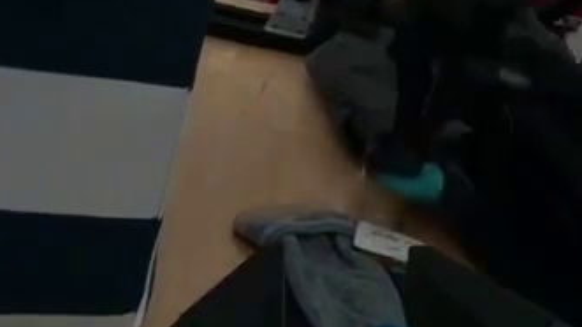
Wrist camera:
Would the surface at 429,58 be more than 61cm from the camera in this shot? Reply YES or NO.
NO

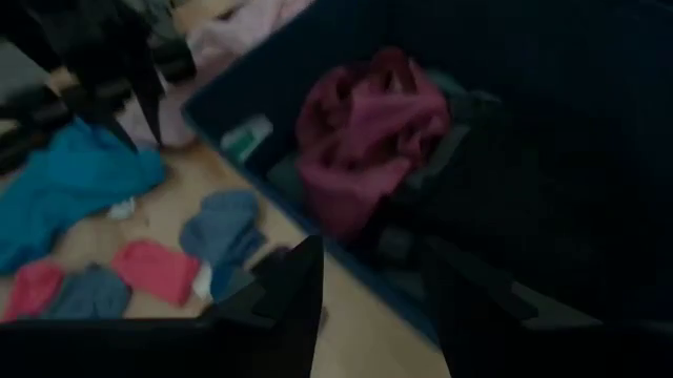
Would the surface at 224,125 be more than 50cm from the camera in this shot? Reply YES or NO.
NO

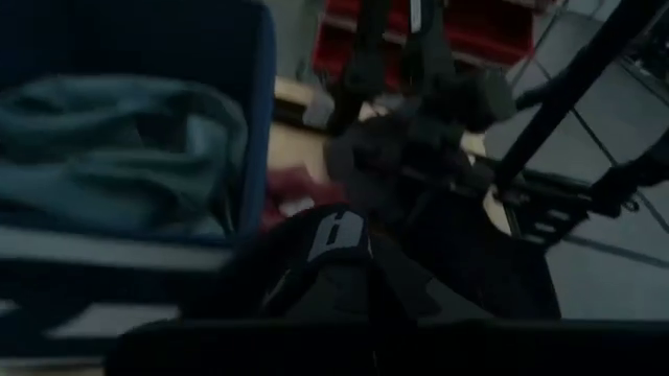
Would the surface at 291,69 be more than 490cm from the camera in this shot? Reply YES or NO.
NO

